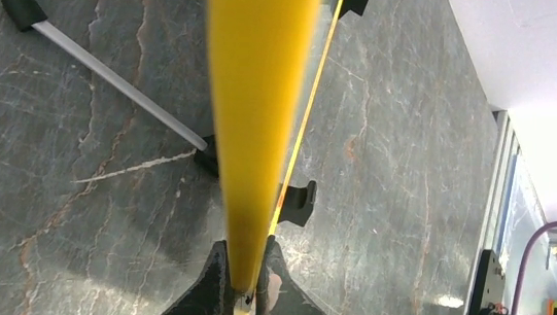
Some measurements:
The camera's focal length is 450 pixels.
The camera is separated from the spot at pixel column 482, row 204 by 21 in.
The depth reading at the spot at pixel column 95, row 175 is 7 in.
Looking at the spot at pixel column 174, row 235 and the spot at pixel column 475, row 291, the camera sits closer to the spot at pixel column 174, row 235.
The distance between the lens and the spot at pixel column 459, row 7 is 21 in.
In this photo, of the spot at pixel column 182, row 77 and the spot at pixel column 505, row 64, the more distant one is the spot at pixel column 505, row 64.
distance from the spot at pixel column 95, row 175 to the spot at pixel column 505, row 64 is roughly 22 in
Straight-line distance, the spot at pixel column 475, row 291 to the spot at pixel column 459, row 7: 13 in.
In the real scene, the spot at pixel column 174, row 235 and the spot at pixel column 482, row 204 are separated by 17 in, point to point.
